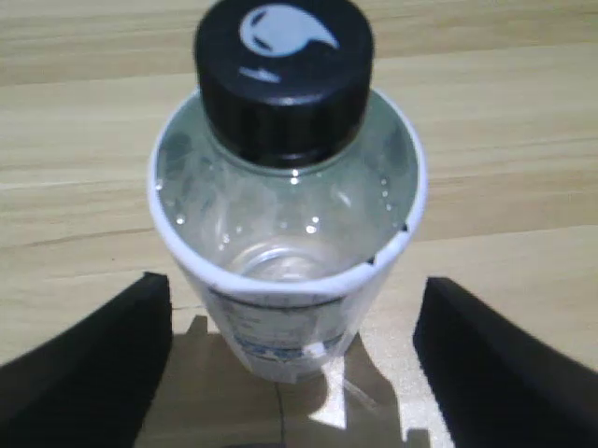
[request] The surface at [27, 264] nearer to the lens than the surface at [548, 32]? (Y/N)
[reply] Y
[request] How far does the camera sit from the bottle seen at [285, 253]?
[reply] 97 mm
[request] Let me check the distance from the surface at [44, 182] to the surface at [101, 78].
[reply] 86 mm
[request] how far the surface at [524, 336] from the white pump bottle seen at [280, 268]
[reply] Not in view
